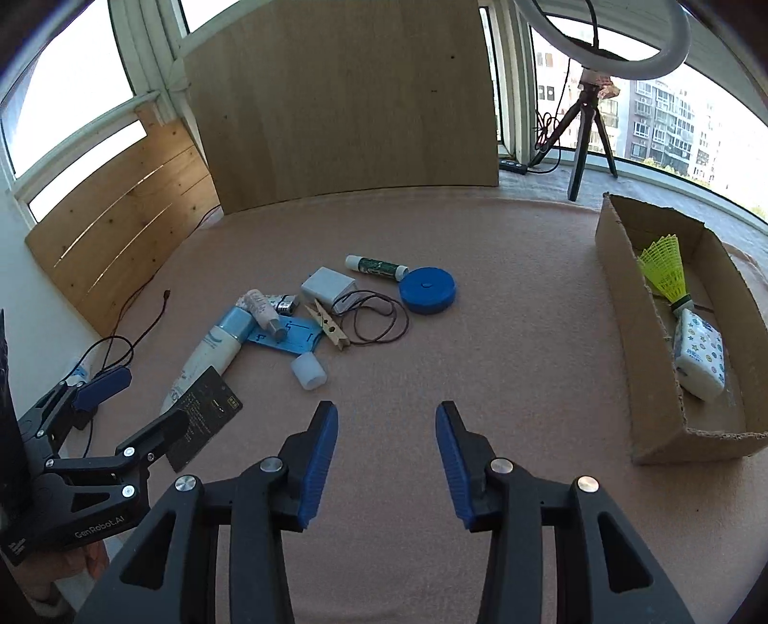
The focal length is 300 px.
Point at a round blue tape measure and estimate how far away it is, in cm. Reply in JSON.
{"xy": [427, 291], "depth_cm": 25.4}
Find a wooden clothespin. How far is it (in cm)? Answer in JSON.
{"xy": [318, 313], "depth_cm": 26.1}
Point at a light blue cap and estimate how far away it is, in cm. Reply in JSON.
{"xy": [238, 323], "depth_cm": 26.4}
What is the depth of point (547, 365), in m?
0.200
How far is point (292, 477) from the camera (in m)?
0.073
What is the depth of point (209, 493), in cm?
6.5
